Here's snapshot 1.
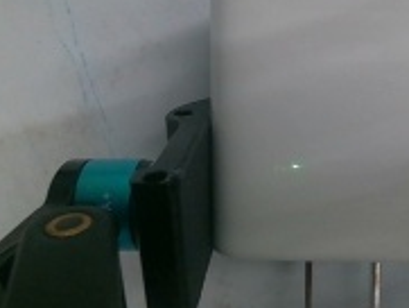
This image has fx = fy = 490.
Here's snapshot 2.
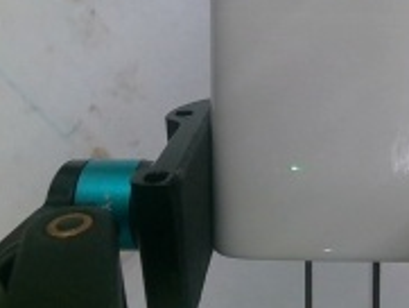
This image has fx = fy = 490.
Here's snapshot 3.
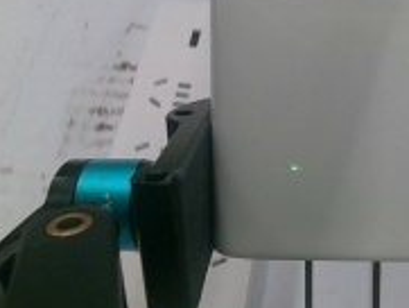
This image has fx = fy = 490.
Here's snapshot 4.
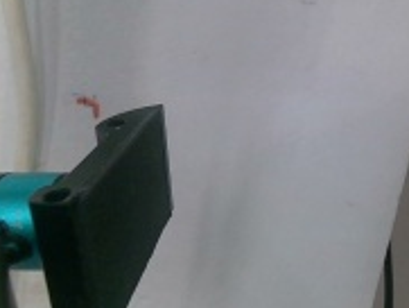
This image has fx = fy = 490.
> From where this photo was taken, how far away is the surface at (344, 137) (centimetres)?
Estimated at 22 cm.
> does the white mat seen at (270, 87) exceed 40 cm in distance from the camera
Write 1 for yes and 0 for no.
0
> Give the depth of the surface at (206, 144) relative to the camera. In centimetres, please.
22 cm from the camera.
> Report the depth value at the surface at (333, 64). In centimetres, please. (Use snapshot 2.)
Roughly 9 cm from the viewpoint.
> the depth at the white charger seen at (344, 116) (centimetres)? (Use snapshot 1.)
Estimated at 8 cm.
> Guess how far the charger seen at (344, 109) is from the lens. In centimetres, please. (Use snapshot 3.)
I'd estimate 9 cm.
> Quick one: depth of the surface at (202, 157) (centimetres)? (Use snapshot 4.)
The depth is 22 cm.
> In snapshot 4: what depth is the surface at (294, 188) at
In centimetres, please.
23 cm, roughly.
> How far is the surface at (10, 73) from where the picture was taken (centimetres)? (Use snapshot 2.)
Looks like 29 cm.
